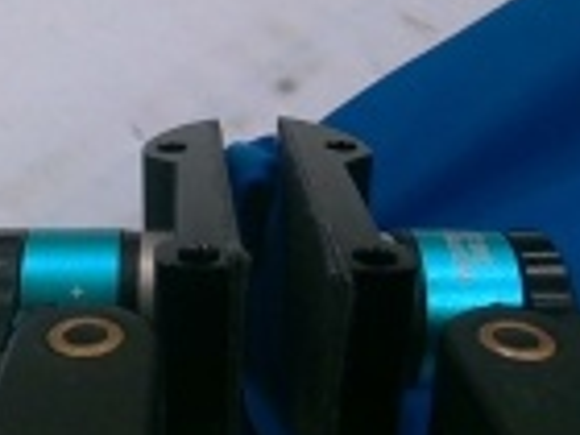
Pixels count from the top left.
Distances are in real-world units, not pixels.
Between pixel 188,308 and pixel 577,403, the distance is 3.5 cm.
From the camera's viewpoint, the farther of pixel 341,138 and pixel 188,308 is pixel 341,138.
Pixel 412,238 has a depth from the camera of 9.5 cm.
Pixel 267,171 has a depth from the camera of 12.2 cm.
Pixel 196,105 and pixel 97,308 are 9.0 cm apart.
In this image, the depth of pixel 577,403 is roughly 6.9 cm.
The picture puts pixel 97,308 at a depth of 7.6 cm.
